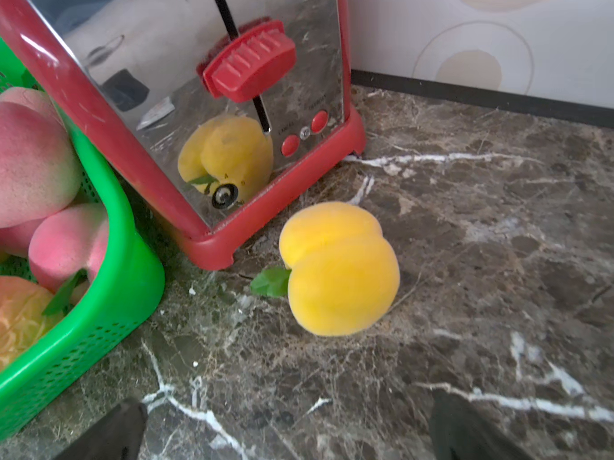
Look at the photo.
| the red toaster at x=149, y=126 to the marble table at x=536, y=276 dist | 0.26 metres |
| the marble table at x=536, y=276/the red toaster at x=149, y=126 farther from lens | the marble table |
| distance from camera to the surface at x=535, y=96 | 0.29 metres |
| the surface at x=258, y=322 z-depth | 0.24 metres |
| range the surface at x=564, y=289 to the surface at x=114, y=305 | 0.30 metres |
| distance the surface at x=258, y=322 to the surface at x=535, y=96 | 0.31 metres |
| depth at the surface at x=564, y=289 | 0.21 metres |
